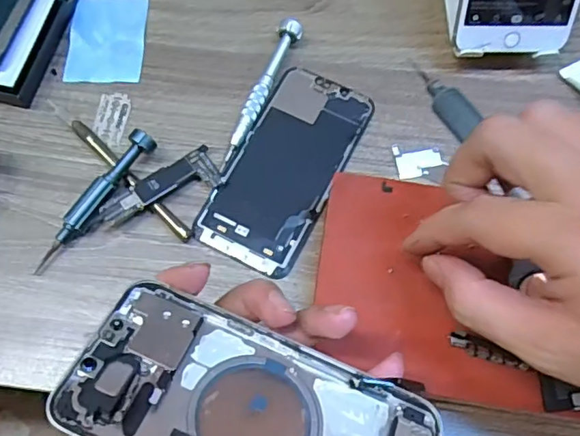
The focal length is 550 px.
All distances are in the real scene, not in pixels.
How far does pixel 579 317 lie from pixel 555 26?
0.234 m

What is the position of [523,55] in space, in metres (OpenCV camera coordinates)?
(0.161, -0.112, 0.378)

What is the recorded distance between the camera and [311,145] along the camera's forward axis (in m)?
0.366

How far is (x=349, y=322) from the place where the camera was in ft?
0.741

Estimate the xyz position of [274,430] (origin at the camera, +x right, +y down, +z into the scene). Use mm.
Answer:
(-6, 84, 218)

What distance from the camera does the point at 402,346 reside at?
0.931 feet

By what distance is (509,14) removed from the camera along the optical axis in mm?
355

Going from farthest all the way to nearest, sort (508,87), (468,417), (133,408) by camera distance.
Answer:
1. (508,87)
2. (468,417)
3. (133,408)

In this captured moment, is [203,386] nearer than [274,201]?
Yes

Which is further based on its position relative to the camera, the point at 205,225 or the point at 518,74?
the point at 518,74

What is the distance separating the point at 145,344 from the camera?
0.739 feet

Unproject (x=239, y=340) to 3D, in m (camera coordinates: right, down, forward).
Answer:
(-0.022, 0.054, 0.239)

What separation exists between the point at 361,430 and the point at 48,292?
0.210m

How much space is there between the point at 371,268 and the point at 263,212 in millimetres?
84

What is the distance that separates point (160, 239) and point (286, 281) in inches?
3.30

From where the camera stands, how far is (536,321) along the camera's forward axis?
0.215 metres

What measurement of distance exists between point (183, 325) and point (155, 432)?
0.143ft

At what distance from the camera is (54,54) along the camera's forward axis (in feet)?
1.270

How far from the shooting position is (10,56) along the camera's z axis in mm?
365

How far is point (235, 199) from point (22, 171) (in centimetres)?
14.2

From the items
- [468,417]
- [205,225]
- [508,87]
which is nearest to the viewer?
[468,417]

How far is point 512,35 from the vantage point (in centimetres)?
36.2

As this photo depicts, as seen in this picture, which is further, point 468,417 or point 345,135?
point 345,135
